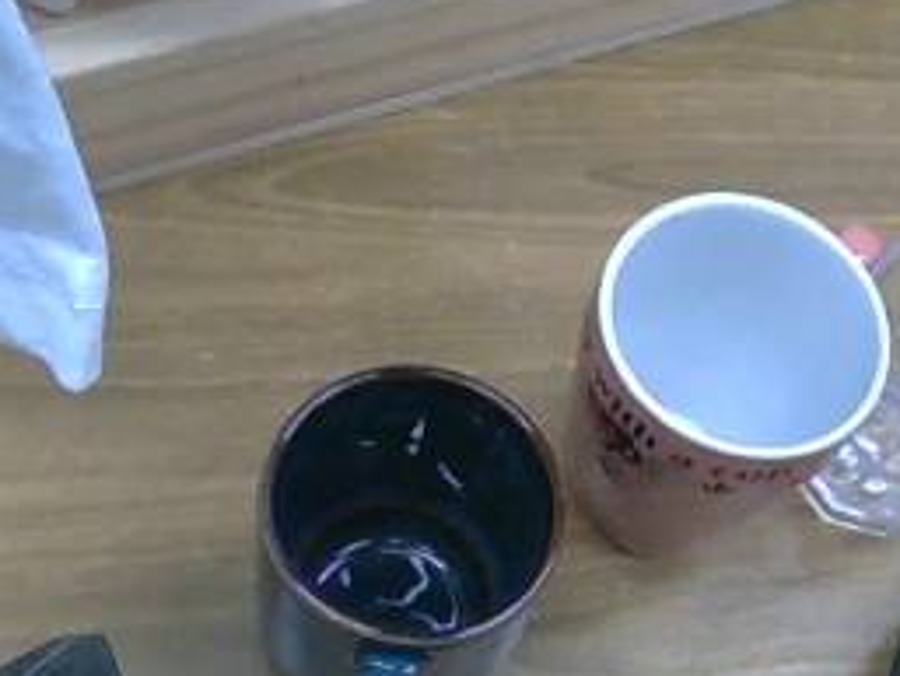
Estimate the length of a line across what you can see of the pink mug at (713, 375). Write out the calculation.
Actual size ≈ 6.4 cm
Edges: (605, 267), (810, 473)
Size in pixels = sqrt((810 - 605)^2 + (473 - 267)^2) = 291 px
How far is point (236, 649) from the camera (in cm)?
34.5
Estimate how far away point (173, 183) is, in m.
0.395
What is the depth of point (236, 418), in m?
0.370
